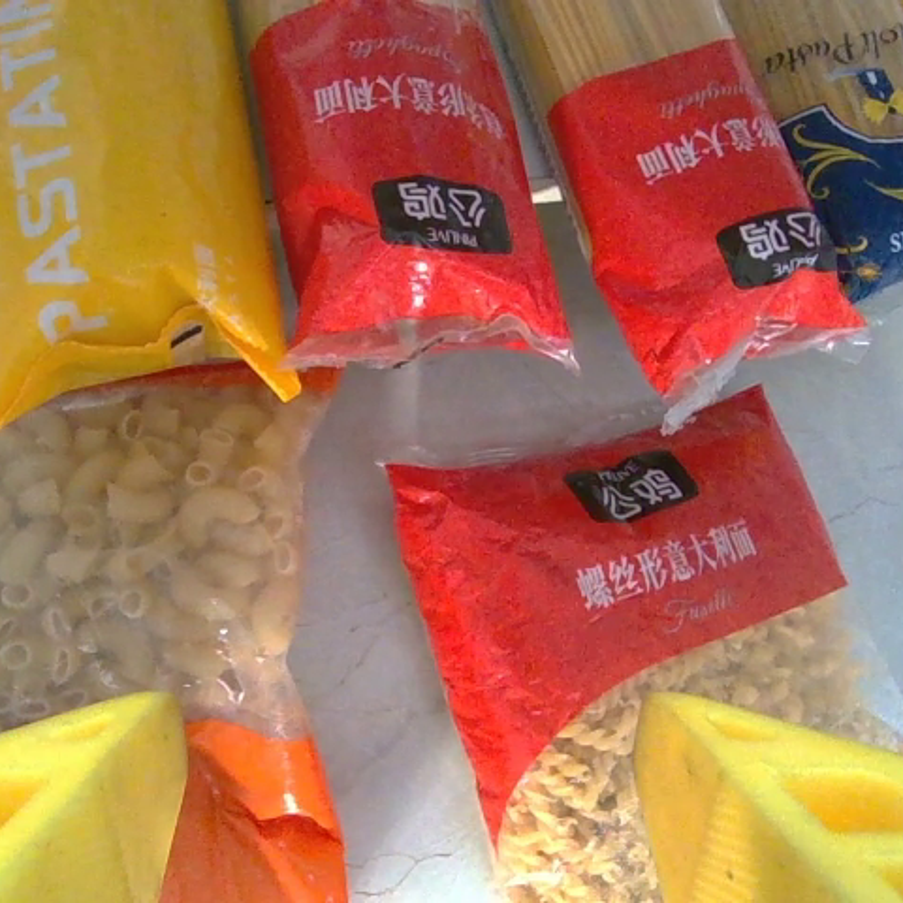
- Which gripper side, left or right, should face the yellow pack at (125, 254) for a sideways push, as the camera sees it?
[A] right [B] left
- [B] left
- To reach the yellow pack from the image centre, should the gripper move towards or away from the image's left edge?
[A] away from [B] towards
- [B] towards
